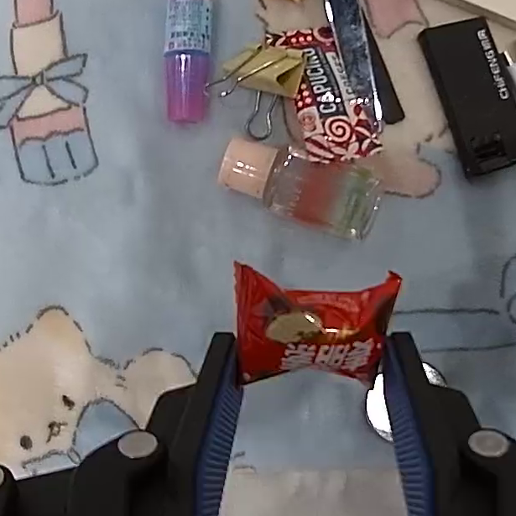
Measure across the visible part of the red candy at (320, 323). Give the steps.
Physical size ~ 3.1 cm
Opposite edges: (237, 323), (388, 323)
Size in pixels = 388 - 237 = 151 px
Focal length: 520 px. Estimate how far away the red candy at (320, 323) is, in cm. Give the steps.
Depth = focal length * physical size / size in pixels = 520 * 3.1 / 151 = 10.7 cm
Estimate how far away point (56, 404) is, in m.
0.17
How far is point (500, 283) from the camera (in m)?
0.20
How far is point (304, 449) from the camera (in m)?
0.19
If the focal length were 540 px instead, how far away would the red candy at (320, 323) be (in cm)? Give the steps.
Depth = focal length * physical size / size in pixels = 540 * 3.1 / 151 = 11.1 cm
